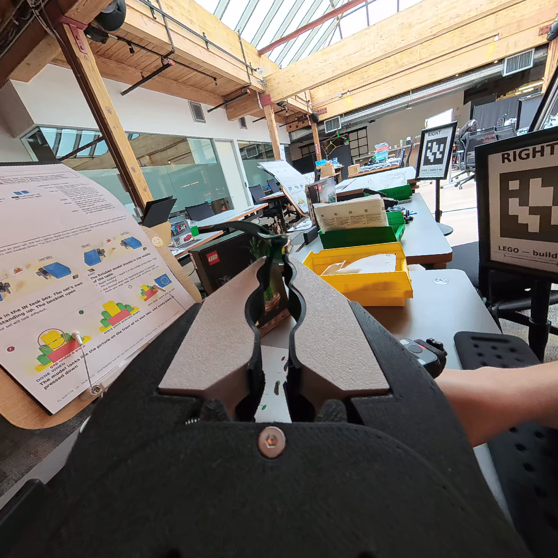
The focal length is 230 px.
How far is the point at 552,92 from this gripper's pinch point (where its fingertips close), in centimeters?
85.4

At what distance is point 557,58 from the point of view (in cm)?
432.2

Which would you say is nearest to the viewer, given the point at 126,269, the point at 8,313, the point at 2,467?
the point at 8,313

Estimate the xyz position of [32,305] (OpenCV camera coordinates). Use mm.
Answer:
(-356, 39, 337)

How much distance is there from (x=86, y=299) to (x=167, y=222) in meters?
1.809

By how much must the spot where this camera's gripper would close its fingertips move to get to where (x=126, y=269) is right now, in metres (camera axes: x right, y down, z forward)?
(-0.293, -0.004, 0.299)

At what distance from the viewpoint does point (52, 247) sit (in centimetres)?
37.6

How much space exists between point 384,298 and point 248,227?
545mm

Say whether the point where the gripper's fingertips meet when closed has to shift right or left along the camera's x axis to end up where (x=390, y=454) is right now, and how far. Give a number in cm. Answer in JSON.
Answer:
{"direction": "right", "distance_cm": 2.3}

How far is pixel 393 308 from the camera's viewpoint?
0.588 m

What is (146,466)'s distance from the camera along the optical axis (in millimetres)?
47

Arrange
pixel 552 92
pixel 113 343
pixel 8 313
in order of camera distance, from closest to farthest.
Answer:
1. pixel 8 313
2. pixel 113 343
3. pixel 552 92

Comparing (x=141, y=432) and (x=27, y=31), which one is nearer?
(x=141, y=432)

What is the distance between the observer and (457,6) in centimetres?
399.9

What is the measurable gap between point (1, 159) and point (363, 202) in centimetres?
490.5

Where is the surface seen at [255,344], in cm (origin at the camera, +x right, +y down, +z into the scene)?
(-0.8, 2.2, 7.7)

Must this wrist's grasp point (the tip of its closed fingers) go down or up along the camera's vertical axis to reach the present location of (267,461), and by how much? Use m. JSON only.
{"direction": "down", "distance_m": 0.051}

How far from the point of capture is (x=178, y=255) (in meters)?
1.926

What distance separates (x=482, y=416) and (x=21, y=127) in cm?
518.9

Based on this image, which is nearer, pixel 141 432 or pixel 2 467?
pixel 141 432

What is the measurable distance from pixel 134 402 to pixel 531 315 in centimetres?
85.9

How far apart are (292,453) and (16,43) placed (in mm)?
4564

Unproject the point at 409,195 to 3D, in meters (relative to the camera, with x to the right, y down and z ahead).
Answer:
(0.865, -0.550, 1.546)

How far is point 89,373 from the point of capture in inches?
13.89

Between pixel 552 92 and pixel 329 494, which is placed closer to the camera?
pixel 329 494

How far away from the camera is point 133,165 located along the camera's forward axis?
2820mm

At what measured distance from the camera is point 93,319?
0.387 m
